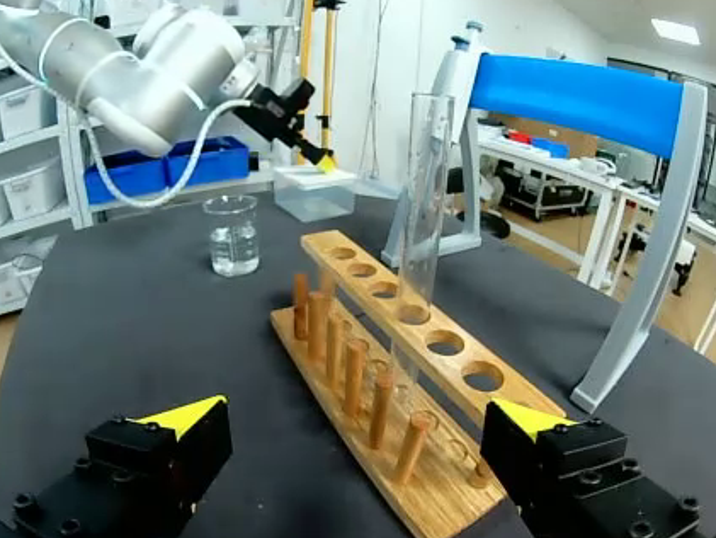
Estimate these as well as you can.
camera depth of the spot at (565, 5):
307.3 cm
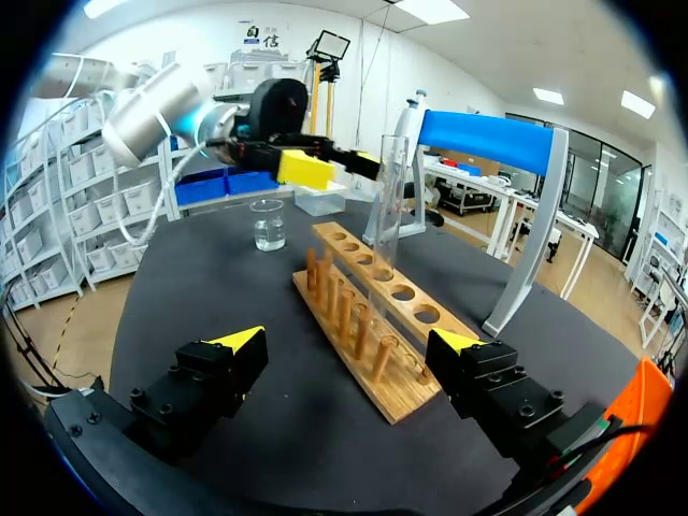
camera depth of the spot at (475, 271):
37.3 cm
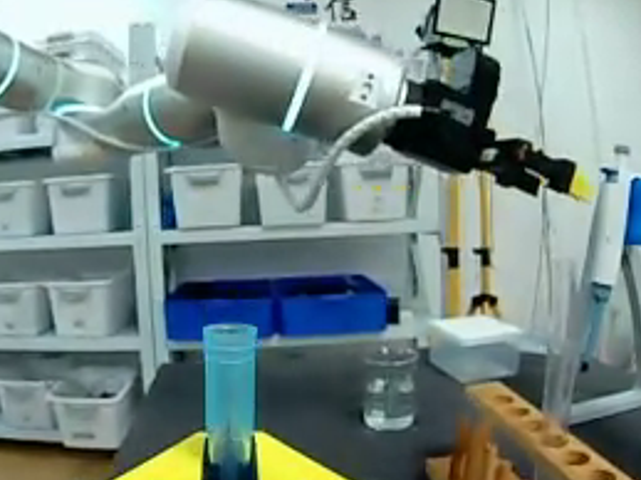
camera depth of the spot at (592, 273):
49.1 cm
